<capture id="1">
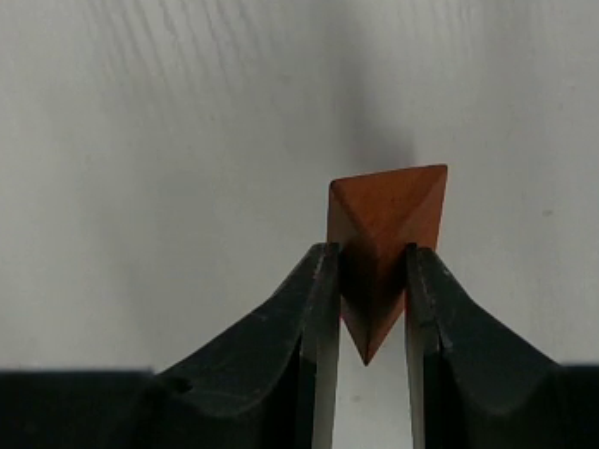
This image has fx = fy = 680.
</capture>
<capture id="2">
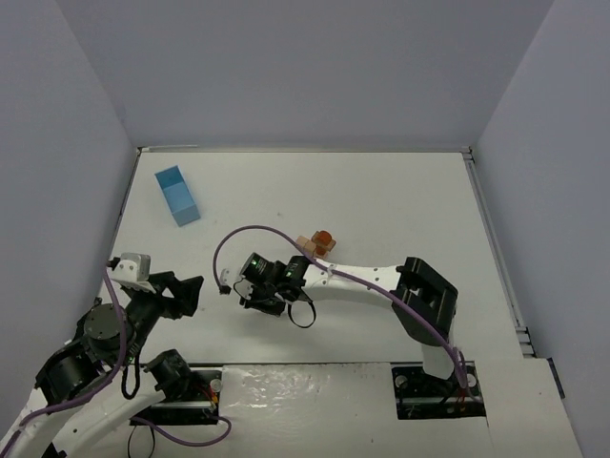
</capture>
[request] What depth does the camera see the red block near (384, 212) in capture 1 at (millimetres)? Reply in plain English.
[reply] Looking through the camera, the red block near (384, 212) in capture 1 is about 140 mm away.
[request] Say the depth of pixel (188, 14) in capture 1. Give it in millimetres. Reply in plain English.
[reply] The z-distance from the camera to pixel (188, 14) in capture 1 is 168 mm.
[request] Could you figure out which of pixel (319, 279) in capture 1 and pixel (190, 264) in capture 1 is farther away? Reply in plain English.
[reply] Of pixel (319, 279) in capture 1 and pixel (190, 264) in capture 1, the more remote from the camera is pixel (190, 264) in capture 1.
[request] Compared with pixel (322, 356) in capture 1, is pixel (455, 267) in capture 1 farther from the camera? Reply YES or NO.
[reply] YES
